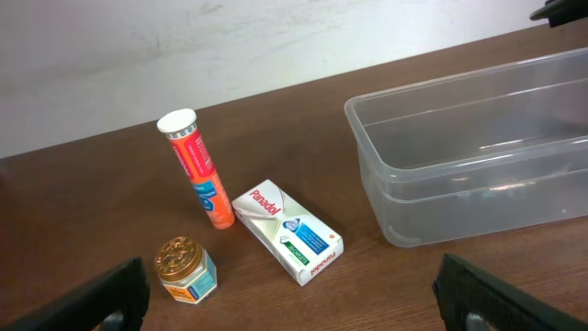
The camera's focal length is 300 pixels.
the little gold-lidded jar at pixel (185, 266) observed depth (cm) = 24.3
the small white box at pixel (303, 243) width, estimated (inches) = 2.0
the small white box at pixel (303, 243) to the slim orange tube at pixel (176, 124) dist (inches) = 6.0
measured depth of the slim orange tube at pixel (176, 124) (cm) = 25.5
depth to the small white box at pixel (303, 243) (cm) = 26.7
